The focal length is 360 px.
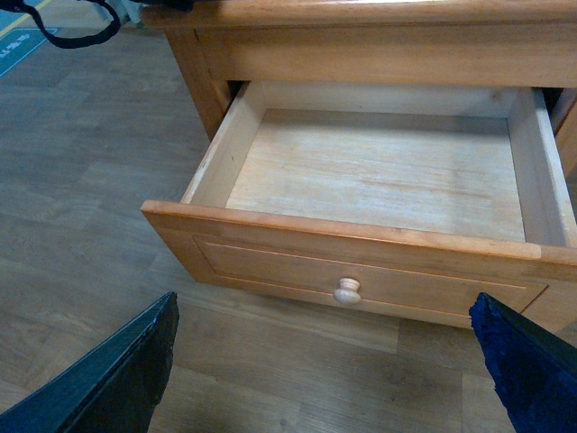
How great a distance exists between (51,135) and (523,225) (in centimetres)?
125.1

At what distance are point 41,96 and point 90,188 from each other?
0.597 metres

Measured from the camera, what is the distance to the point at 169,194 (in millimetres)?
886

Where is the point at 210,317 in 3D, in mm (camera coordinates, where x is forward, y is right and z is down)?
(664, -145, 180)

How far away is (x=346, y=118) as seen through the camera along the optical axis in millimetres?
486

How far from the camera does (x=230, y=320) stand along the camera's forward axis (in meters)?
0.657

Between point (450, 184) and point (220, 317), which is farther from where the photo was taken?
point (220, 317)

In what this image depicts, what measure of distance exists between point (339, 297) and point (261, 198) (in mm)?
167

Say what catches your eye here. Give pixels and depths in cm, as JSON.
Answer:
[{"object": "drawer", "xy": [378, 171], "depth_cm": 42.8}]

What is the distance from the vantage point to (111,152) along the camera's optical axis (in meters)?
1.015

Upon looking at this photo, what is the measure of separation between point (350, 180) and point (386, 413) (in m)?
0.362

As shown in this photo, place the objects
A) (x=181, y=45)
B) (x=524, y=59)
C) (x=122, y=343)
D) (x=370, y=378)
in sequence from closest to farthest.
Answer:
(x=122, y=343), (x=524, y=59), (x=181, y=45), (x=370, y=378)

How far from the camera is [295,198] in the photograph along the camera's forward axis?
0.422 meters

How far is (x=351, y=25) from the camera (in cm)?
32.7

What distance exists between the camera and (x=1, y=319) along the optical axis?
73.8 centimetres

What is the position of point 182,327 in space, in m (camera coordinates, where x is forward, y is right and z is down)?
(0.658, -0.196, 0.195)

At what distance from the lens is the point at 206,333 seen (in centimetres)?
64.7

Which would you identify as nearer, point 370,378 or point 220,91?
point 220,91
